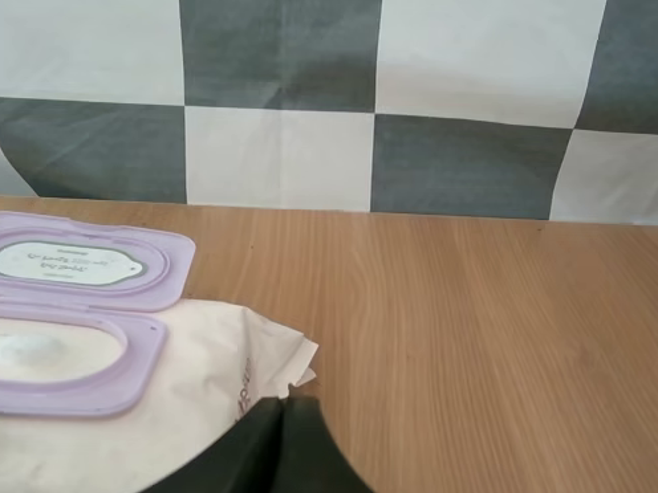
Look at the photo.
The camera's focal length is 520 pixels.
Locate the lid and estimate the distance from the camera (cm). 63,261, 25 centimeters
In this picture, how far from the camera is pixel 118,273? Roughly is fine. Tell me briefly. It's 25 centimeters away.
